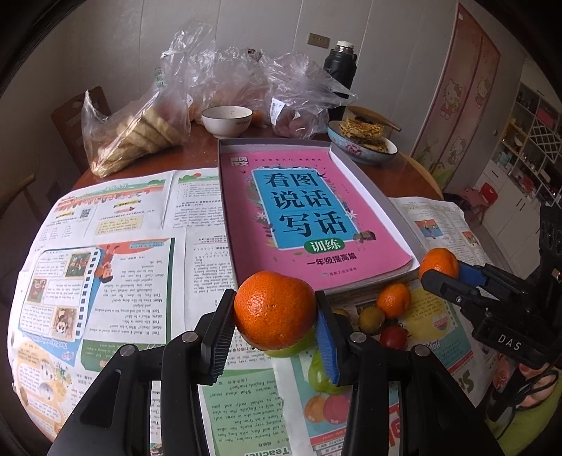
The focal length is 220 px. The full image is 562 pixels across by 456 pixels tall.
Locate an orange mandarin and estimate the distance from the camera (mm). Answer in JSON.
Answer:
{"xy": [274, 310], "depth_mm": 95}

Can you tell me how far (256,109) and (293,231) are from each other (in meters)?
0.401

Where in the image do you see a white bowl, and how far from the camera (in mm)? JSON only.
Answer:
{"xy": [227, 121], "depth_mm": 381}

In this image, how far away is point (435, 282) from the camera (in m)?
0.138

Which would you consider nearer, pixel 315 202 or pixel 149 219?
pixel 149 219

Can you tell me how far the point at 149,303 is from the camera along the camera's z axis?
0.180 m

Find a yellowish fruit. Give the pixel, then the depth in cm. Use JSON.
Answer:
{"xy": [371, 319], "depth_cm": 18.0}

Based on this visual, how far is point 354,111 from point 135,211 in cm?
125.2

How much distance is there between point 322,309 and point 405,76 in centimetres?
162.2

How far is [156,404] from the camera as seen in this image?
4.69 inches

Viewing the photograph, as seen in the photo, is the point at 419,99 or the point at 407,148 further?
the point at 407,148

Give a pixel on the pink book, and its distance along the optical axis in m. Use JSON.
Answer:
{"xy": [309, 213], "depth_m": 0.281}

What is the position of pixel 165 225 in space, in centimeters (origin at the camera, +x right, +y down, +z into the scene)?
(-14.1, -1.8, 25.0)

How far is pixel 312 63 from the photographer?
39.7 cm

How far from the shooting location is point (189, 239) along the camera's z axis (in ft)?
0.787

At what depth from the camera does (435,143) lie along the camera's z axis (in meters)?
1.386

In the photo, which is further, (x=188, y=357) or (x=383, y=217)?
(x=383, y=217)

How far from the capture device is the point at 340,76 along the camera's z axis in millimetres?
494

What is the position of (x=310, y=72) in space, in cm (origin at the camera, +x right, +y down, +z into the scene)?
(8.1, -40.5, 40.5)

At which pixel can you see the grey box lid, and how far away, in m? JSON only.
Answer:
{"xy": [370, 192], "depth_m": 0.317}

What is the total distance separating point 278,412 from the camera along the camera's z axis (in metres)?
0.134
